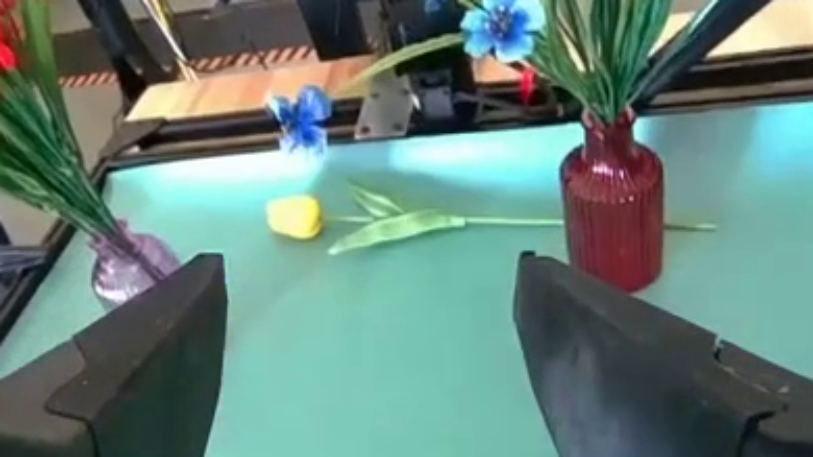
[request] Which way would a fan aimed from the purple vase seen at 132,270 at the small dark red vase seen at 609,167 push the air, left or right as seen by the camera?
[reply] right
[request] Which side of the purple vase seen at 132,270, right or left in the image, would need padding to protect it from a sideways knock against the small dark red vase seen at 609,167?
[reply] right
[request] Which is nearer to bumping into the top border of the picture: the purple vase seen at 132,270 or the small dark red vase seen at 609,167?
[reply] the small dark red vase
